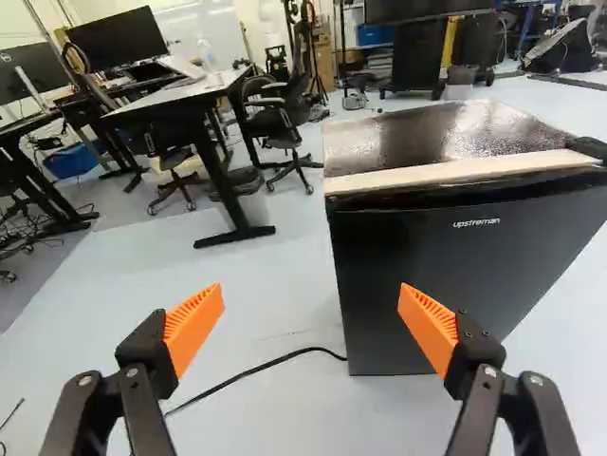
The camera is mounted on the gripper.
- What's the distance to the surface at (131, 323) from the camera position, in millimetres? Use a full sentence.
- Seen from the camera, the surface at (131, 323) lies at a depth of 1199 mm.
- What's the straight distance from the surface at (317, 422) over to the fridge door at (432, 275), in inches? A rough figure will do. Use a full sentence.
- The segment joining the surface at (317, 422) and the fridge door at (432, 275) has a length of 28 in.
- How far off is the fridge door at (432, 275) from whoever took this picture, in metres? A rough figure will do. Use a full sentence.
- The camera is separated from the fridge door at (432, 275) by 0.45 m.
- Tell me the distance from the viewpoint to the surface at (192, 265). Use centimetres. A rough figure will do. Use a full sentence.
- From the viewpoint of this photo, the surface at (192, 265) is 147 cm away.
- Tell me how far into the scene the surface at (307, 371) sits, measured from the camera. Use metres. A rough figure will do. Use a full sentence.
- The surface at (307, 371) has a depth from the camera of 0.91 m.
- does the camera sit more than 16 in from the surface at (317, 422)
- Yes
